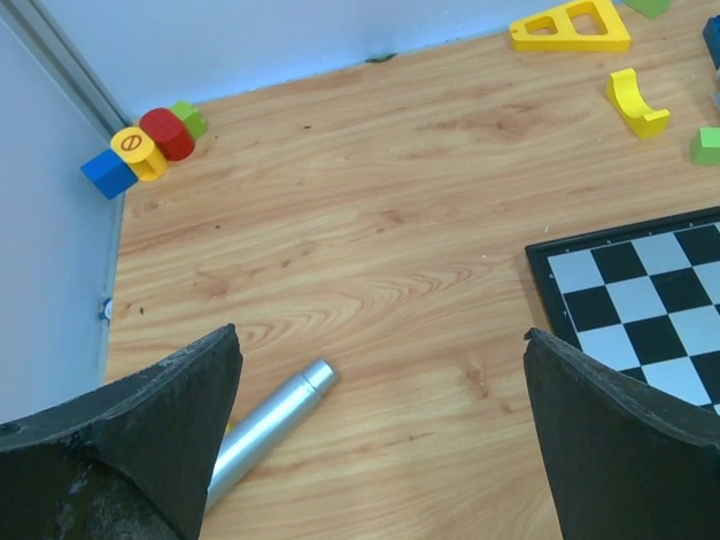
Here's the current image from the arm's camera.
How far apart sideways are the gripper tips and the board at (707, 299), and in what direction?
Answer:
right by 25.0 centimetres
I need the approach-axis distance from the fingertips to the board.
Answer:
14.9 centimetres
